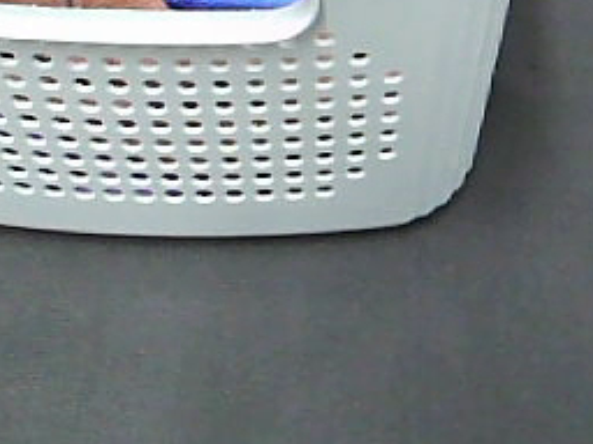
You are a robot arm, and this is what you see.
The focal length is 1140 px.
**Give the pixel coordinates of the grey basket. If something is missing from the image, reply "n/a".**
(188, 109)

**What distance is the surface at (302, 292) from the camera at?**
about 411 mm

